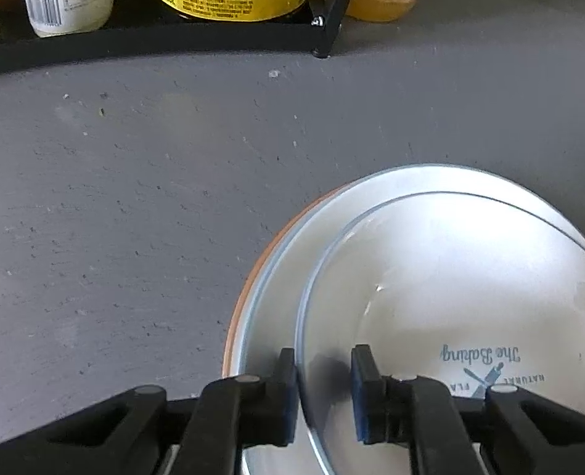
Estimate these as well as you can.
the depth at the spot at pixel 524,313? 191 mm.
Is the distance from the camera to the spot at pixel 225,5 greater than the distance to the spot at pixel 582,254? Yes or no? Yes.
Distance of the spot at pixel 193,341 from the lens? 192 mm.
Which is closer to the camera if you compare the spot at pixel 251,311 and the spot at pixel 221,204? The spot at pixel 251,311.
How far away from the viewer does the spot at pixel 529,351 sit? 186 mm.
